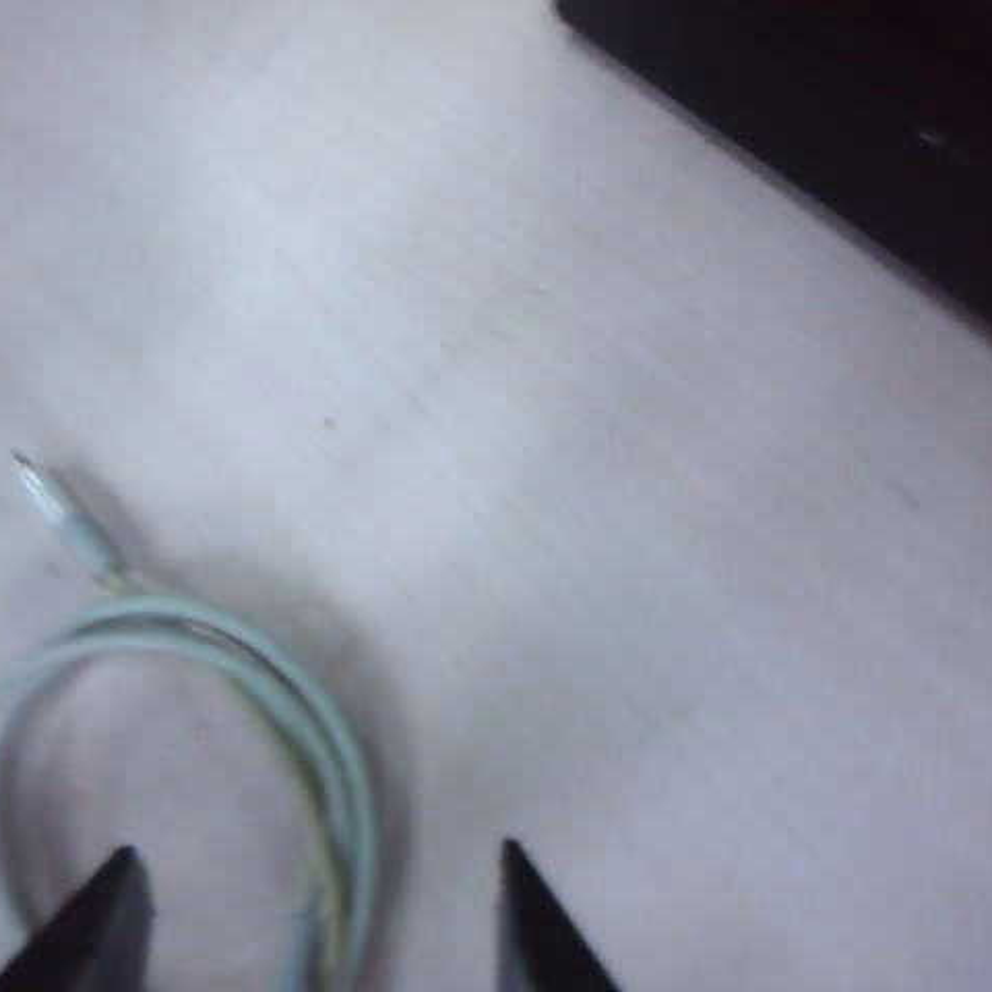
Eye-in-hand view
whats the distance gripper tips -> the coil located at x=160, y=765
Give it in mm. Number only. 83
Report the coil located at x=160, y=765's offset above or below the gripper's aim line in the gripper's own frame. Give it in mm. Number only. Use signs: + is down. 48
